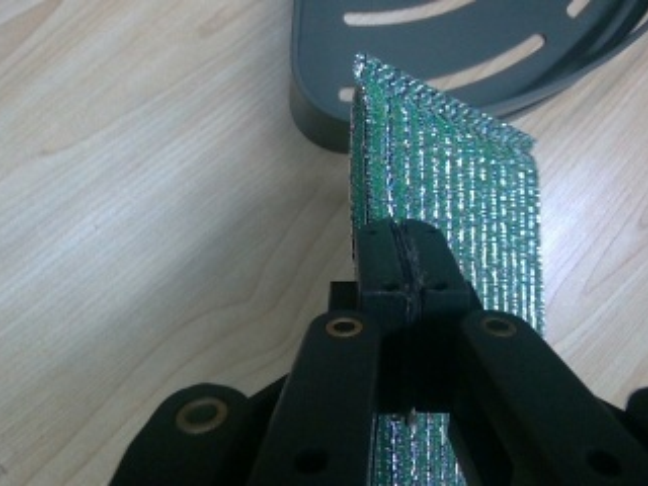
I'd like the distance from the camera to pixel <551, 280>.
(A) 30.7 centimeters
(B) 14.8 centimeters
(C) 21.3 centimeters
(C)
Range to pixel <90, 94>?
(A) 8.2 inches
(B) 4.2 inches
(A)
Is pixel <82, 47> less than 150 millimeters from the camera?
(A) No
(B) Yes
(A)
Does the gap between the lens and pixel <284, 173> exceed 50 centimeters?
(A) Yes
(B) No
(B)
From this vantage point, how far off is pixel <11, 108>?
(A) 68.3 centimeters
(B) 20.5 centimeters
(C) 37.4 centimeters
(B)
